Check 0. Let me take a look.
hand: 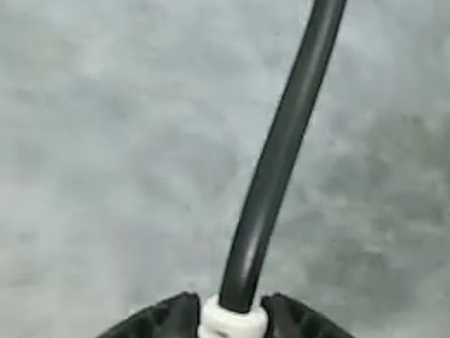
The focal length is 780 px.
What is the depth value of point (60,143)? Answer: 167 millimeters
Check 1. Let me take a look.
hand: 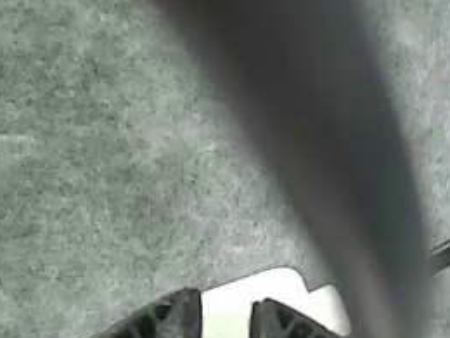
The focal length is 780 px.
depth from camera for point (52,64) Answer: 180 millimeters
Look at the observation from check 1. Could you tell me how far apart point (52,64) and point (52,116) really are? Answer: 12 millimeters
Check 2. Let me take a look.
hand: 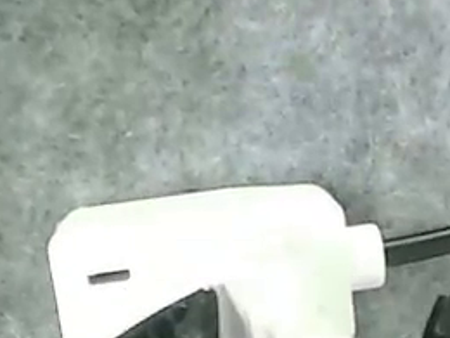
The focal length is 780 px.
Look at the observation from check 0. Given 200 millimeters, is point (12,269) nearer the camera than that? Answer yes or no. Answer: yes
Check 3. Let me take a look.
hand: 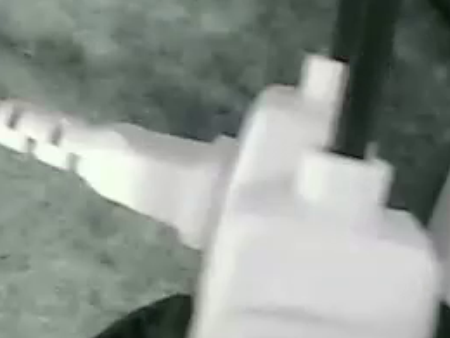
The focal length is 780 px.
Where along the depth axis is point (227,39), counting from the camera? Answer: 139 millimeters
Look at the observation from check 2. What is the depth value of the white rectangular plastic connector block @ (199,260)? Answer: 137 millimeters
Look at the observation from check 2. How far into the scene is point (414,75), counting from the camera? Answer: 145 millimeters
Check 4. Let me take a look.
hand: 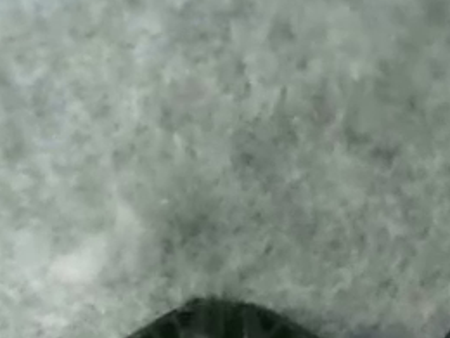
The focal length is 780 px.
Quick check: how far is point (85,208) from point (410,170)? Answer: 49 millimeters
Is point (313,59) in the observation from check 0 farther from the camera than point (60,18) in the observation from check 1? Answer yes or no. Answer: no
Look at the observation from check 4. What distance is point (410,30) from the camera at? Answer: 109 millimeters
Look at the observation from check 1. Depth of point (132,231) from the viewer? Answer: 177 millimeters
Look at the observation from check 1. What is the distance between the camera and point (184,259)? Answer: 178 millimeters
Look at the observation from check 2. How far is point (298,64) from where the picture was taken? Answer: 144 millimeters
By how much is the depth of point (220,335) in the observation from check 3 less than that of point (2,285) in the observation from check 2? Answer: 44 millimeters
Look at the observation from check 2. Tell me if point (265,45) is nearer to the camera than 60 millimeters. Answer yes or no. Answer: no
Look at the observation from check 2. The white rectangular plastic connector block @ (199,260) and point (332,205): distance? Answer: 27 millimeters
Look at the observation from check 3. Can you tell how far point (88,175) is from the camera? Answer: 127 millimeters
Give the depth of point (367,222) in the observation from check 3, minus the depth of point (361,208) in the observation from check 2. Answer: -47 millimeters
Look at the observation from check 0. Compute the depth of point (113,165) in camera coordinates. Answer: 168 millimeters
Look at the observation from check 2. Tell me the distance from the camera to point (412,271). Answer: 152 millimeters
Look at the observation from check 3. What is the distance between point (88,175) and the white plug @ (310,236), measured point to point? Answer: 43 millimeters
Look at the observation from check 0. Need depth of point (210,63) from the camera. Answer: 163 millimeters
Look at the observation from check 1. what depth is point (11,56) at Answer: 179 millimeters
